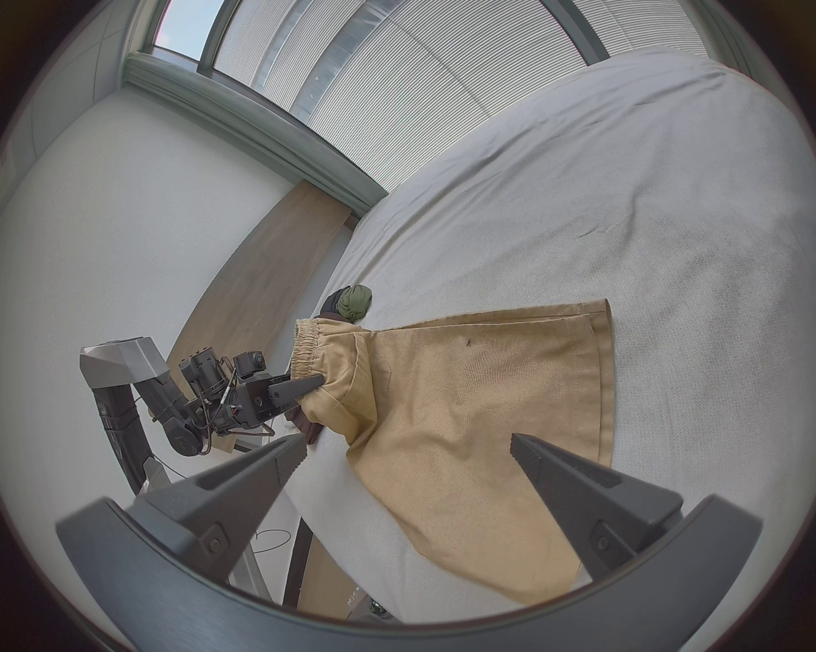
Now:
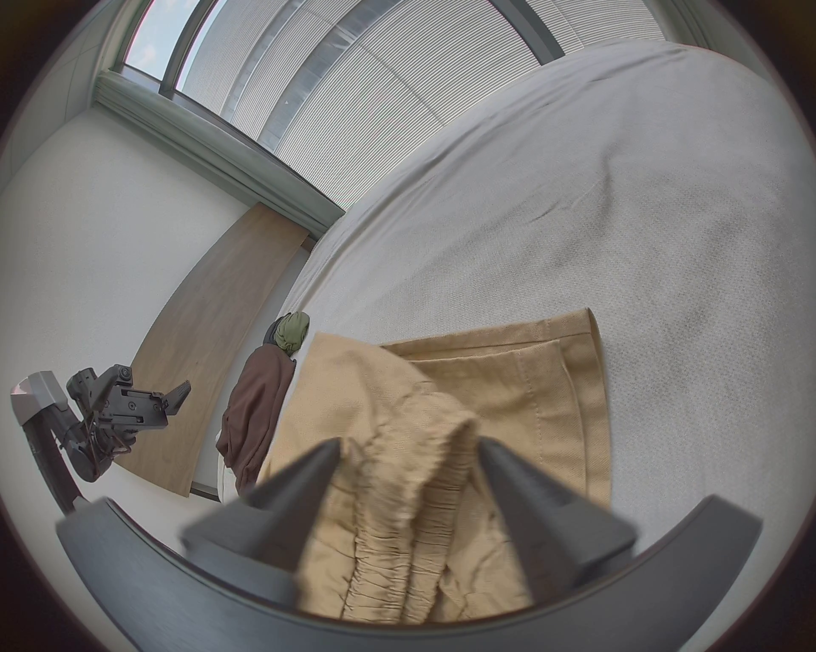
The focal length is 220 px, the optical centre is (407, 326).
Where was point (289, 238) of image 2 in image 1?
[333, 215]
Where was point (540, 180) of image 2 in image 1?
[586, 204]
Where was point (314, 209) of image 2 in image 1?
[357, 187]
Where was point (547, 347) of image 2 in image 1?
[582, 317]
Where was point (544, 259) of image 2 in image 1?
[584, 266]
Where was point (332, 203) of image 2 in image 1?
[373, 181]
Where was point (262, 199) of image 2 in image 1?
[306, 177]
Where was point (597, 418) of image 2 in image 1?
[607, 357]
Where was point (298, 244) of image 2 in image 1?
[341, 221]
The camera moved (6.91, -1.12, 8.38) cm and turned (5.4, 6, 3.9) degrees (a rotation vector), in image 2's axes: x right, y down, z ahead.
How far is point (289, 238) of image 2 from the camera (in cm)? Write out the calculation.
Same point in image 1: (333, 215)
Lens distortion: too large to triangulate
Depth by eye ≈ 118.1 cm
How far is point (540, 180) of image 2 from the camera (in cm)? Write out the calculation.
Same point in image 1: (586, 204)
Lens distortion: too large to triangulate
Depth by eye ≈ 16.6 cm
